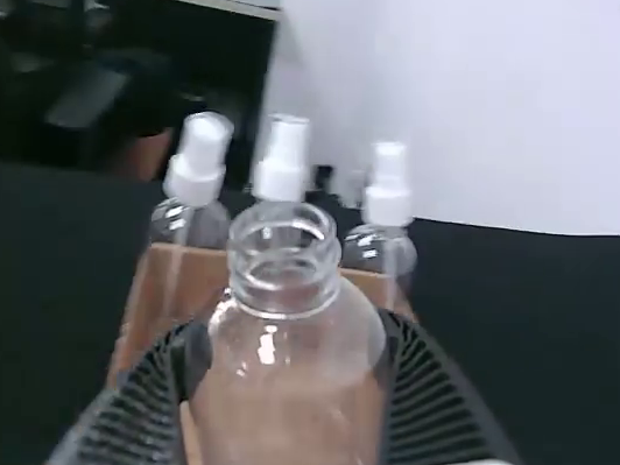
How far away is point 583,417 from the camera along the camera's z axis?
0.321 metres

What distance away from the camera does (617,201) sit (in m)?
0.631

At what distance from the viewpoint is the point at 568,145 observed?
727 millimetres

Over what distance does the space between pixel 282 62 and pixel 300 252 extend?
202.0 cm

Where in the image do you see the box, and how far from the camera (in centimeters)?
[150,275], 29.6 centimeters

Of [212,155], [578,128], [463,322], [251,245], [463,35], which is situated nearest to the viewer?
[251,245]

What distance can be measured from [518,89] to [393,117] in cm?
56.6

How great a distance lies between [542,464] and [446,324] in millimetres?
101

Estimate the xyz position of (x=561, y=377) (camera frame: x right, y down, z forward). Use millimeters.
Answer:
(164, 94, 346)

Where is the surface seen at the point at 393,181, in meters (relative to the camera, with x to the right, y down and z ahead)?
(0.047, -0.029, 0.298)

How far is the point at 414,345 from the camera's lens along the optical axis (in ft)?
0.359

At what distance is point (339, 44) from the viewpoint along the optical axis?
6.182 feet

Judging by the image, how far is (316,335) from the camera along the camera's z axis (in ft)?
0.338

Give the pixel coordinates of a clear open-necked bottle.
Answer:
(288, 354)

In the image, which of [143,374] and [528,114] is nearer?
[143,374]

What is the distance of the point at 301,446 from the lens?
0.108m

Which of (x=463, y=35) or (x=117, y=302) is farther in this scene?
(x=463, y=35)

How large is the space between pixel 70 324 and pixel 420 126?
1047 mm

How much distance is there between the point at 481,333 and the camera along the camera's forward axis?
0.358 metres
